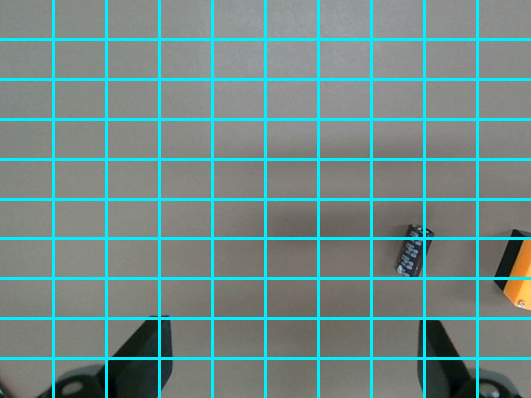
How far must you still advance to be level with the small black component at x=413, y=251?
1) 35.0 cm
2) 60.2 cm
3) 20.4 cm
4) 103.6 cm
1
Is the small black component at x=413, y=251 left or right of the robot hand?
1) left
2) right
2
